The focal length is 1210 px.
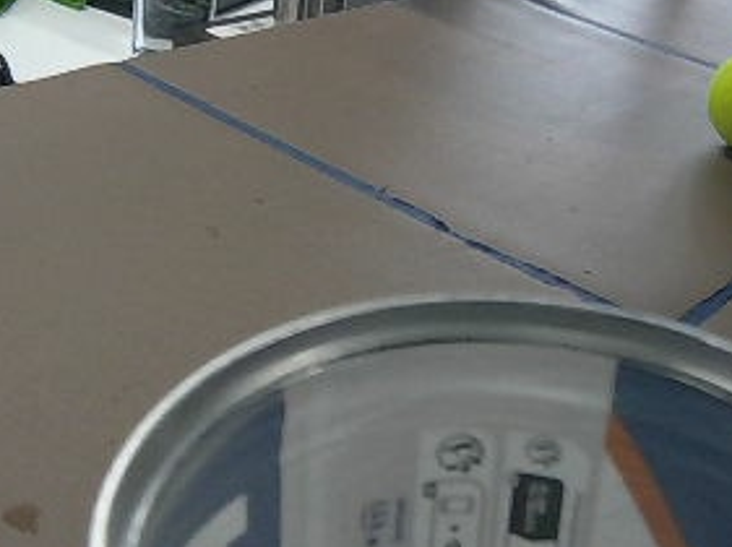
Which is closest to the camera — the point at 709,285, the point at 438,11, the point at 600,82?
the point at 709,285

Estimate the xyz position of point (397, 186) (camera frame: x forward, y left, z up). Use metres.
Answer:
(0.661, -0.017, 0.048)

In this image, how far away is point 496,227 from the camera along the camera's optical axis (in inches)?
24.89

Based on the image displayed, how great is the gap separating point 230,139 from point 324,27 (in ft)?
0.748

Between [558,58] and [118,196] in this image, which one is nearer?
[118,196]

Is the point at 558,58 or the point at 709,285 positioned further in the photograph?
the point at 558,58

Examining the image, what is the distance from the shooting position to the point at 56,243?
560 mm

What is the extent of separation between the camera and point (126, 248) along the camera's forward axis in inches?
22.18

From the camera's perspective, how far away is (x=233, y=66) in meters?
0.786

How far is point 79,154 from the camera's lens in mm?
645

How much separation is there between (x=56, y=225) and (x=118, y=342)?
0.338 ft

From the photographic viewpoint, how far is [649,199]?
69.1 cm

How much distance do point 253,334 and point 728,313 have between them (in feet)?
0.767

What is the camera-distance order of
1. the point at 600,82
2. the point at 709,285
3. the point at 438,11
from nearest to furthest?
the point at 709,285, the point at 600,82, the point at 438,11

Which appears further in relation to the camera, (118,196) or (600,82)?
(600,82)

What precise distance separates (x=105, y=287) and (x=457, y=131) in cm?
28.7

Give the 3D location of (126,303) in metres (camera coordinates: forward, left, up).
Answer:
(0.523, 0.103, -0.013)

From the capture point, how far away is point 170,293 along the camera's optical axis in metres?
0.537

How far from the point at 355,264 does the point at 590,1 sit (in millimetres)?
550

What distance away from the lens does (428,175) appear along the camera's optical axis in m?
0.681

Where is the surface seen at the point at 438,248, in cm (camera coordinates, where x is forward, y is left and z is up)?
(60.4, -3.6, 1.2)

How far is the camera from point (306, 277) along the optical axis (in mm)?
563

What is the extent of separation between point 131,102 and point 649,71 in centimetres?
39.8
